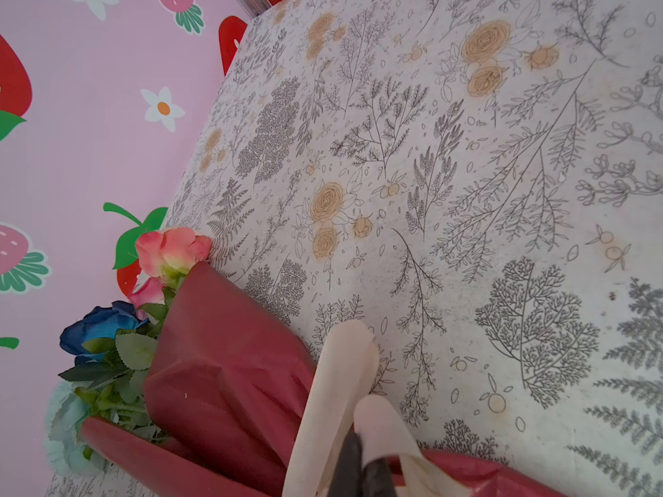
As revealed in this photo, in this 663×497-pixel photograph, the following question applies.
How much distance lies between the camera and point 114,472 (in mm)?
350

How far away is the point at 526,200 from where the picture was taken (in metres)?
0.187

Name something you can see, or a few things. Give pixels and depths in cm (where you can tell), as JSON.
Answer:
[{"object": "cream ribbon", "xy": [340, 377]}, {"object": "bouquet", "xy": [228, 362], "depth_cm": 20.9}]

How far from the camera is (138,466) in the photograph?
0.713 feet

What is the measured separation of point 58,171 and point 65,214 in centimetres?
5.3

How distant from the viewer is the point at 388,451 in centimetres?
7.9

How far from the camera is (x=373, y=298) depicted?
0.753ft

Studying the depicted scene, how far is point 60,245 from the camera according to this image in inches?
18.28

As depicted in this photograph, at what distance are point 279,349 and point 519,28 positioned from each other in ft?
0.953

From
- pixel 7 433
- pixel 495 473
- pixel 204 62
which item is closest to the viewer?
pixel 495 473

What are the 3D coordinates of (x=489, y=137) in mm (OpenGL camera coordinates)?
(115, 75, -220)

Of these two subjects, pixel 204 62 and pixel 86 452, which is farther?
pixel 204 62

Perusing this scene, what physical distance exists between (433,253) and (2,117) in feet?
1.738

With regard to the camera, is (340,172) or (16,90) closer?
(340,172)

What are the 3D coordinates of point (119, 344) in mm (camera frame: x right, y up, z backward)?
(-199, -86, -317)

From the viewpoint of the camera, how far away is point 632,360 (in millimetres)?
129

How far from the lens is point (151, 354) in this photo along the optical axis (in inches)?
12.04

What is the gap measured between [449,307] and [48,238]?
0.519m
